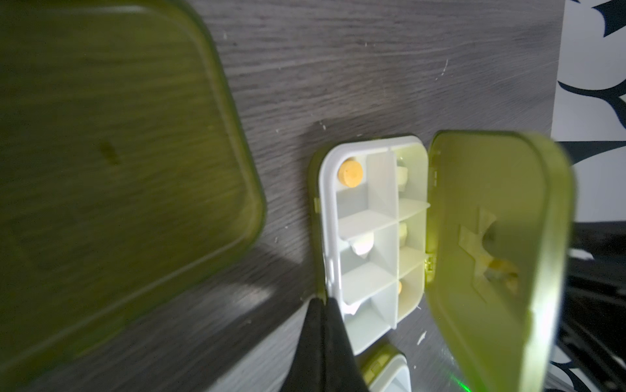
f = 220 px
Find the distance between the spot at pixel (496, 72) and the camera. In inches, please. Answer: 7.5
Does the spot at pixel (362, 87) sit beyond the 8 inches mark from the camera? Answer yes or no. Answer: No
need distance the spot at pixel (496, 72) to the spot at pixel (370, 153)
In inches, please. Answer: 7.6
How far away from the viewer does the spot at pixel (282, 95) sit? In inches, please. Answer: 3.1
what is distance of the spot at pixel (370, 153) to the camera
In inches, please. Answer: 3.3
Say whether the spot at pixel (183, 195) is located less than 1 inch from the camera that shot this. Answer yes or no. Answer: No
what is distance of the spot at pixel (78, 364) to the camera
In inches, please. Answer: 2.3
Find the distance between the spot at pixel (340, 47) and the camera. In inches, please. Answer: 3.5
